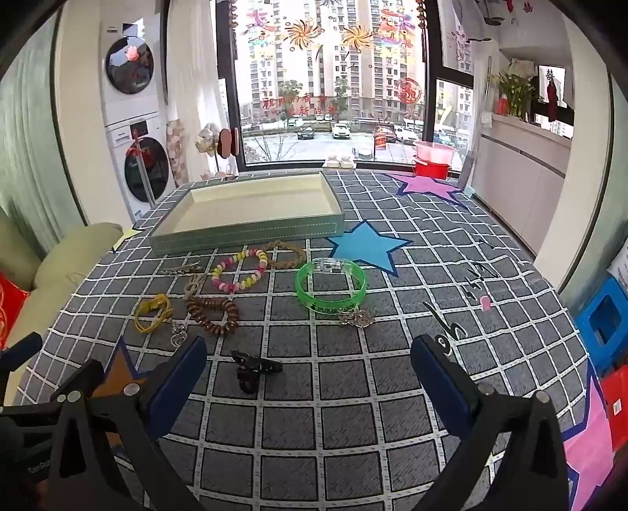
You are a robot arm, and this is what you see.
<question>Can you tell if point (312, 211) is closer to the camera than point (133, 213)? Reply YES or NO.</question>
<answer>YES</answer>
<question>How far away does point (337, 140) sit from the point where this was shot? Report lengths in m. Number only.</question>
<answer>1.95</answer>
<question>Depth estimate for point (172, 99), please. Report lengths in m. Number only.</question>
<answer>1.49</answer>
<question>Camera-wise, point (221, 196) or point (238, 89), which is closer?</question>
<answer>point (221, 196)</answer>
